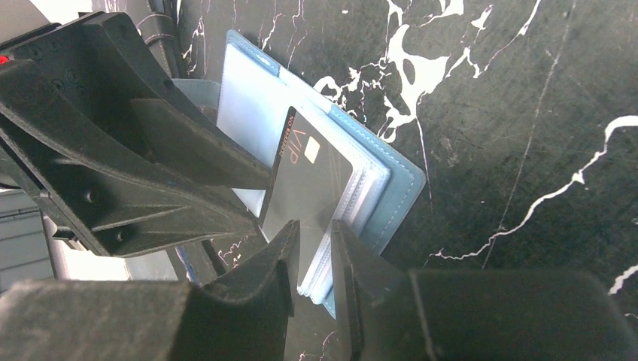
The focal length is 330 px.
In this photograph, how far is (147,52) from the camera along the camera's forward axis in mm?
177

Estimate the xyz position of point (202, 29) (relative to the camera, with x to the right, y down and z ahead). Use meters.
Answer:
(-0.090, -0.118, 0.247)

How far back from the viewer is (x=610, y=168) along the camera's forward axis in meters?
0.084

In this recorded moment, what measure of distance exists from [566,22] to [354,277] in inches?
3.44

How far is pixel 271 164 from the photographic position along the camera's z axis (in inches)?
7.41

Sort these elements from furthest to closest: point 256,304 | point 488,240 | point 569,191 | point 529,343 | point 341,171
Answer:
point 341,171, point 488,240, point 569,191, point 256,304, point 529,343

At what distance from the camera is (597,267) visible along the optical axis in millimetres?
90

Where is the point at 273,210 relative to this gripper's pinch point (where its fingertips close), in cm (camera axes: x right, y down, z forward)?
(-2.5, -0.3, 4.4)

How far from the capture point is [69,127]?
0.427ft

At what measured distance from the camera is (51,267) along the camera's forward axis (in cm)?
210.1

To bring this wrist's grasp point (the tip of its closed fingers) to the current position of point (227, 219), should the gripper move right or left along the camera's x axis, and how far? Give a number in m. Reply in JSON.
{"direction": "left", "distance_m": 0.046}

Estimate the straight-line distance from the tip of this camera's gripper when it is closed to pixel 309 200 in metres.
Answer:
0.019

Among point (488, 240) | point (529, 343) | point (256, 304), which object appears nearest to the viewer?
point (529, 343)

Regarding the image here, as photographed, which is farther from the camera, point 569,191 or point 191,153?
point 191,153

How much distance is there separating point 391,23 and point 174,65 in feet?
0.724

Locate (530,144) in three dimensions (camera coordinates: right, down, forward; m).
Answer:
(0.063, -0.012, 0.097)

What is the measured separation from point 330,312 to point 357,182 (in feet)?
0.285

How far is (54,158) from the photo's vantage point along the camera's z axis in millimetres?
137

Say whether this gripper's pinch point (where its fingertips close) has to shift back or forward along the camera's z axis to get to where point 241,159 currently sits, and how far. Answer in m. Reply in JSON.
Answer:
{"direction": "forward", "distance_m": 0.040}

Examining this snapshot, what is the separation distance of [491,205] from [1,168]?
0.215m

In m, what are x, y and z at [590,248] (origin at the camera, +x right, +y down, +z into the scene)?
(0.076, 0.018, 0.091)

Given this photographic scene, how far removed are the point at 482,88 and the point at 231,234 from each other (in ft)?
0.451

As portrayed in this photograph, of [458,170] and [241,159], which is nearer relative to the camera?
[458,170]

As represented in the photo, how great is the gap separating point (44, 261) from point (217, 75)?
2.610 meters

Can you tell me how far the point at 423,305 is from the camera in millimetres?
42

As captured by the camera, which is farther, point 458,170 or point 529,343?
point 458,170

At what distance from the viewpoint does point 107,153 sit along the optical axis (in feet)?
0.457
